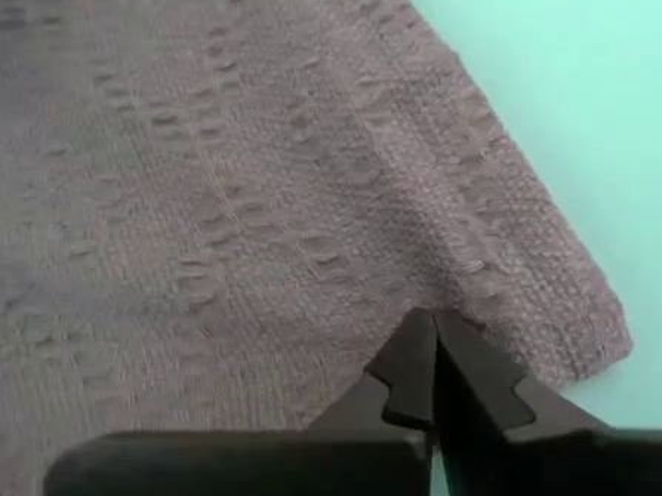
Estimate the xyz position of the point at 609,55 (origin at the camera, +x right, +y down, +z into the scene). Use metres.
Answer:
(0.075, -0.052, 0.121)

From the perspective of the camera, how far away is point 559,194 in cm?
11.3

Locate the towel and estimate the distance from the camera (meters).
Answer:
[200,206], 0.115 meters

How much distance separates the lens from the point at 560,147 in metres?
0.12

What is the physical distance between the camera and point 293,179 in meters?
0.12

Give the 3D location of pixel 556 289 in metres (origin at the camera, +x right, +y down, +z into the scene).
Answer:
(0.047, 0.009, 0.096)

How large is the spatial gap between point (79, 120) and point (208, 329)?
0.06 meters

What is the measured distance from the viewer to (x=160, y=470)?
0.04 m

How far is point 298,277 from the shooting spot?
0.11 meters

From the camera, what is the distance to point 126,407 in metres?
0.11

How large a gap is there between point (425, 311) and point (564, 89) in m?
0.07

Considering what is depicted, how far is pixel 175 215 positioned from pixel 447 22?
0.09 meters

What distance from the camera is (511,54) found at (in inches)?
4.83

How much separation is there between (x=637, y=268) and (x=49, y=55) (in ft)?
0.51

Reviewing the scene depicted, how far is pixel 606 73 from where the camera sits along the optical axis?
0.392 ft
